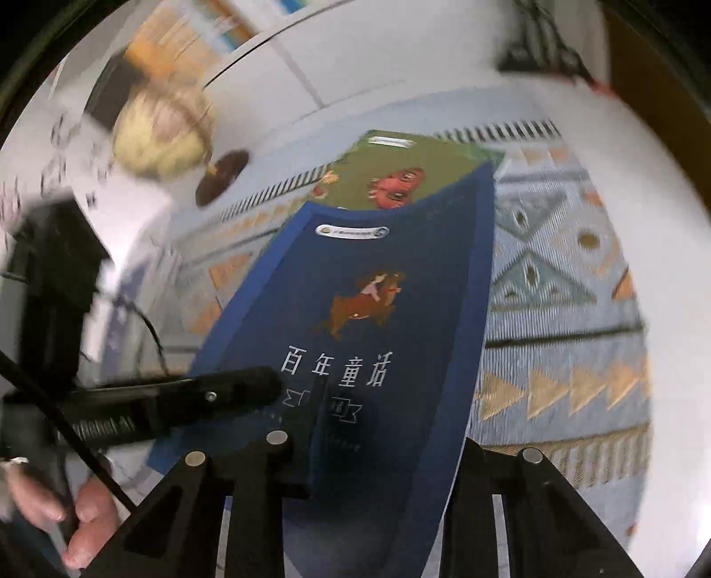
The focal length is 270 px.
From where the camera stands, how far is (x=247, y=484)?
57mm

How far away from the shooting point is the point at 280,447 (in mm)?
71

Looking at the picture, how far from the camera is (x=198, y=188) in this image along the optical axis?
428 millimetres

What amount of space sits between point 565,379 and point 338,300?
138 mm

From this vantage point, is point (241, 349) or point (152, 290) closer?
point (241, 349)

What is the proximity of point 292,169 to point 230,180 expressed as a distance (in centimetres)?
15.6

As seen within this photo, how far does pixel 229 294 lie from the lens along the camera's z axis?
268 millimetres

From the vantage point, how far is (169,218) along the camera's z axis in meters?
0.52

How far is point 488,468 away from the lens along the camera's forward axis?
0.201 ft

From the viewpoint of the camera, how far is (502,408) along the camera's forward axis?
129 millimetres

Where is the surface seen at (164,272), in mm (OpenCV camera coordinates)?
(-297, -65, 339)

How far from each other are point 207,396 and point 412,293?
10.6 cm

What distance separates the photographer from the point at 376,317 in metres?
0.14

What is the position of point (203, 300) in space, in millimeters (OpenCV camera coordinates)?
(-186, -17, 291)

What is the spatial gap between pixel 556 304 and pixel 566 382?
1.83 inches

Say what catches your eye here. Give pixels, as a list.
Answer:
- white table (400,75)

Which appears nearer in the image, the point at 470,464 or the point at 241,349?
the point at 470,464
